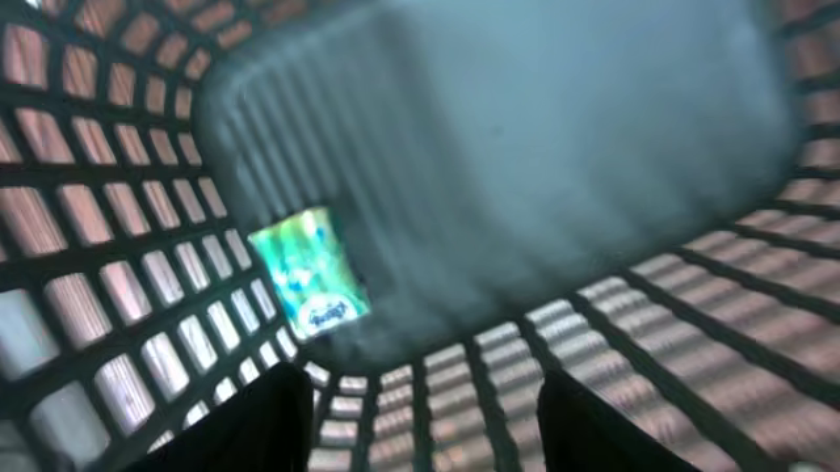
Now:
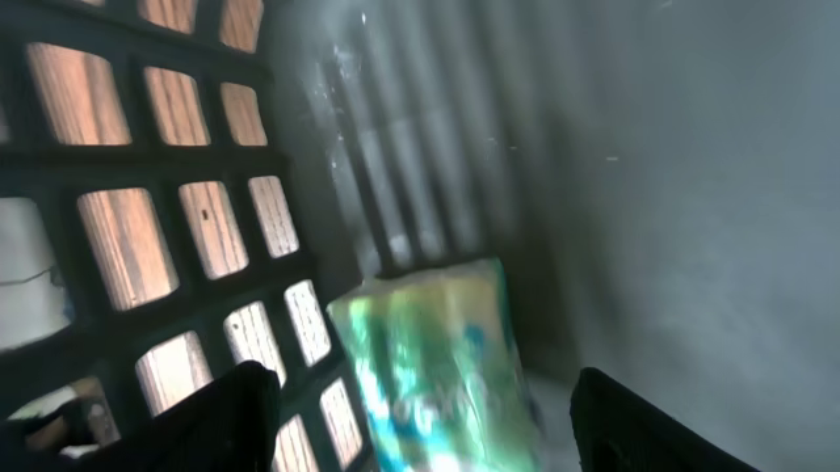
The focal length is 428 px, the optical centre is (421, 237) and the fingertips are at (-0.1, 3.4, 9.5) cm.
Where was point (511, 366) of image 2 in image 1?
[340, 245]
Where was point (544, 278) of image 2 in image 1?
[353, 210]
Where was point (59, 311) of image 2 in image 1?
[105, 234]
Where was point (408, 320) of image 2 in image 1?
[289, 233]
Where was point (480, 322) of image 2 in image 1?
[322, 227]
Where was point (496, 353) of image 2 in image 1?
[331, 239]
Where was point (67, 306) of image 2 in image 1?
[109, 232]
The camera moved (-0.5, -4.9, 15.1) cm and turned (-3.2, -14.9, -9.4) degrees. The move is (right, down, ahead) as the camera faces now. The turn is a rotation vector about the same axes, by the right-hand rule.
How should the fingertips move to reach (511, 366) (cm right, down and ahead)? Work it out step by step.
Match in image 1: (340, 245)
Lens distortion: small
Without the rotation = (340, 245) rotated by (3.2, 14.9, 9.4) degrees = (454, 217)
Parallax in y = 217 - 366 = -149 px
Pixels from centre = 217 - 237 = -20 px
Depth = (focal length * move down - pixels from centre * move ahead) / parallax = (428 * (-4.9) - (-20) * 15.1) / (-149) = (-2097.2 - (-302)) / (-149) = -1795.2 / (-149) = 12.0 cm
Right of the camera = (x - centre x) * depth / focal length = (511 - 421) * 12.0 / 428 = 2.5 cm
Down from the camera = (y - centre y) * depth / focal length = (366 - 237) * 12.0 / 428 = 3.6 cm
Offset = (right, down, depth) - fingertips = (2.5, 3.6, 12.0) - (-0.1, 3.4, 9.5) = (2.6, 0.2, 2.5) cm
Would the fingertips close on that exact spot? no
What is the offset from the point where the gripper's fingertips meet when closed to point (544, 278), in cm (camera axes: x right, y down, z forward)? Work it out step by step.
Match in image 1: (353, 210)
Lens distortion: small
Without the rotation = (353, 210) rotated by (3.2, 14.9, 9.4) degrees = (472, 184)
Parallax in y = 184 - 278 = -94 px
Pixels from centre = 184 - 237 = -53 px
Depth = (focal length * move down - pixels from centre * move ahead) / parallax = (428 * (-4.9) - (-53) * 15.1) / (-94) = (-2097.2 - (-800.3)) / (-94) = -1296.9 / (-94) = 13.8 cm
Right of the camera = (x - centre x) * depth / focal length = (544 - 421) * 13.8 / 428 = 4.0 cm
Down from the camera = (y - centre y) * depth / focal length = (278 - 237) * 13.8 / 428 = 1.3 cm
Offset = (right, down, depth) - fingertips = (4.0, 1.3, 13.8) - (-0.1, 3.4, 9.5) = (4.1, -2.1, 4.3) cm
Would the fingertips close on that exact spot? no
